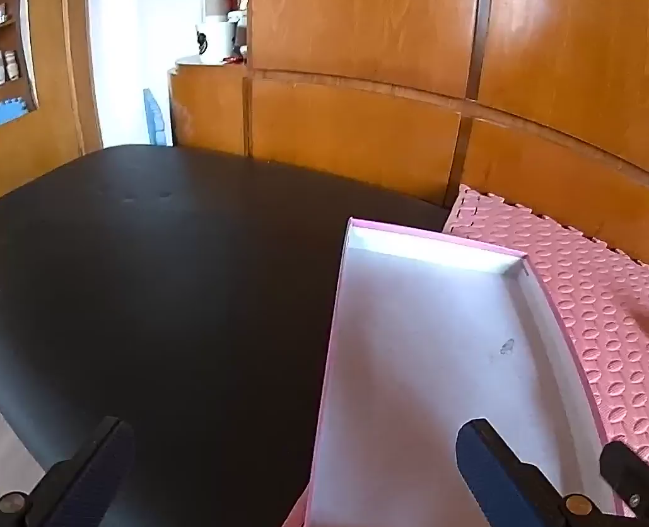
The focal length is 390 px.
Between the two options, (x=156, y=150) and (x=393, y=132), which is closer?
(x=393, y=132)

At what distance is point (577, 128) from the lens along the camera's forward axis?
1.460 feet

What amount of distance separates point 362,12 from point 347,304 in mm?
462

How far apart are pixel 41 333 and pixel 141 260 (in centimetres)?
14.2

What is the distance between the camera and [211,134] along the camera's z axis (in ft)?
2.458

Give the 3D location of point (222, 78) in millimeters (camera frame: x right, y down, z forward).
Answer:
(-188, -364, 675)

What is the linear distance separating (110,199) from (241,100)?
0.997ft

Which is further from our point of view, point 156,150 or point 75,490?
point 156,150

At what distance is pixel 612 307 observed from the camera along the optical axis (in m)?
0.358

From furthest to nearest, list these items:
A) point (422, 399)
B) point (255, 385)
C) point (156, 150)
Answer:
point (156, 150), point (255, 385), point (422, 399)

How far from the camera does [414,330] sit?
0.950ft

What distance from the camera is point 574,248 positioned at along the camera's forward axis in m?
0.457

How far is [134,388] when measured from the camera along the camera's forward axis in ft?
0.828

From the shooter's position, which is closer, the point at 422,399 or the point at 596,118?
the point at 422,399

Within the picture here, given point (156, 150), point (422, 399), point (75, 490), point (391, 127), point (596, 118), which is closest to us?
point (75, 490)

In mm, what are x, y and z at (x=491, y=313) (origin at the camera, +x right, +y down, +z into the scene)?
(147, 41, 316)

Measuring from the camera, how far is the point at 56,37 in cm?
119.9

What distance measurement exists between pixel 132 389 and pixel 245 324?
10.9 cm

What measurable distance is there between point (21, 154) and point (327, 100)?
4.973 ft

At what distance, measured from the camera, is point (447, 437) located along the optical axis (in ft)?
0.701

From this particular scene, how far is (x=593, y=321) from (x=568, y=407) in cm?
14.8

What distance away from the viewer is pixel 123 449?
89 millimetres

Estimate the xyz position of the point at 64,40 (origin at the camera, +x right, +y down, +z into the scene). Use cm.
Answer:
(-112.4, -105.5, 124.2)
